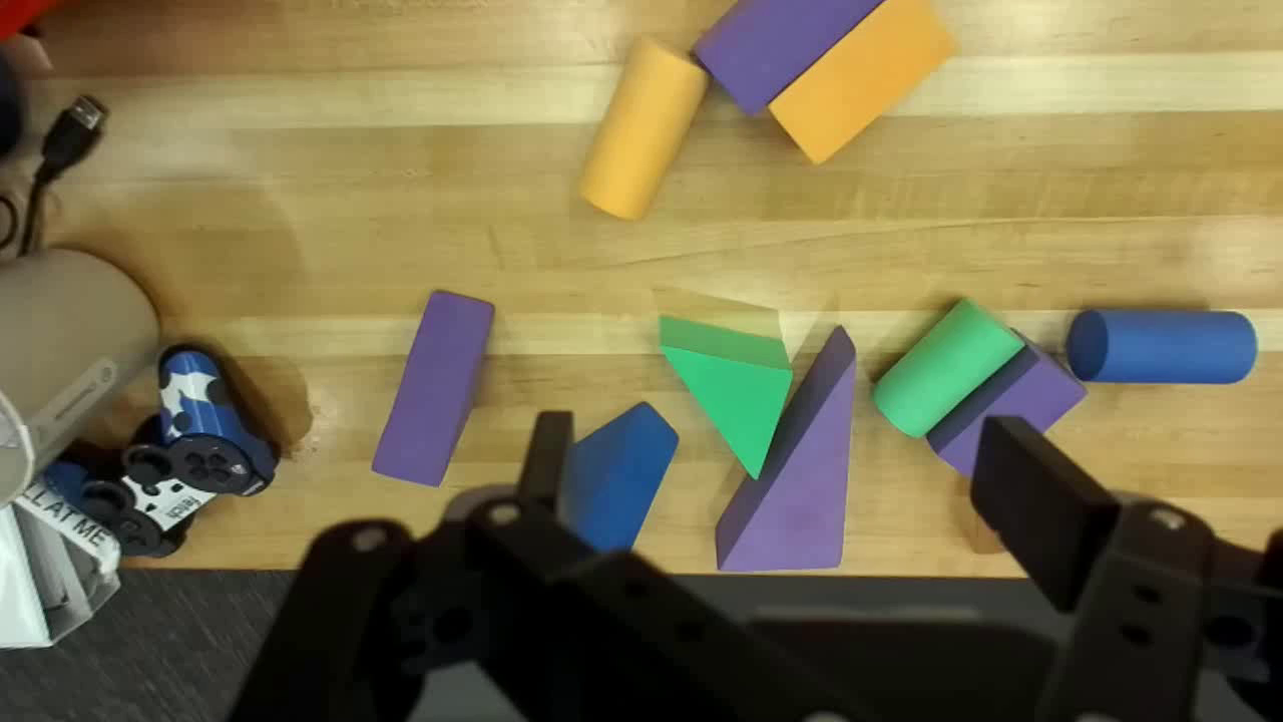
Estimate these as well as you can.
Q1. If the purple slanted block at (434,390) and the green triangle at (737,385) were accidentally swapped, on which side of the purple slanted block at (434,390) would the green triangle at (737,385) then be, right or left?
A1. left

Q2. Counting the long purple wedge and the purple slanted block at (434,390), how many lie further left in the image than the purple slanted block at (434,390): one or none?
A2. none

